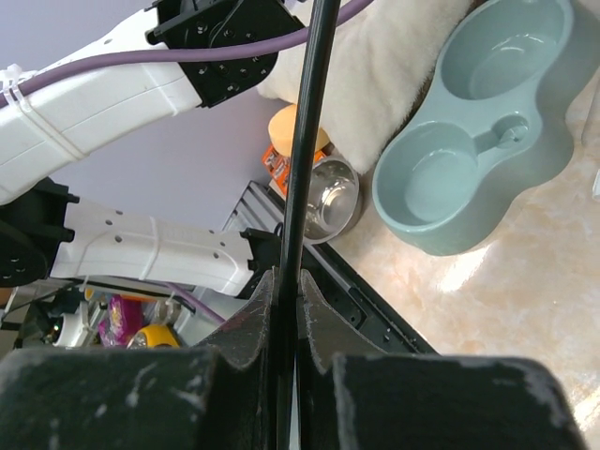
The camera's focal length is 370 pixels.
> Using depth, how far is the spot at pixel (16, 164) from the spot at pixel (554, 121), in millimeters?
around 453 millimeters
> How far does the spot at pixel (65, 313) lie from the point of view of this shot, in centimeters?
around 125.6 centimeters
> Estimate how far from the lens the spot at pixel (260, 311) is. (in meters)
around 0.098 meters
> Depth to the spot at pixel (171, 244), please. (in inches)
around 15.0 inches
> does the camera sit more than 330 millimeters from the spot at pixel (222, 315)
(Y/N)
Y
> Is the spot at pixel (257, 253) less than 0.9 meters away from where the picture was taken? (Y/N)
Y
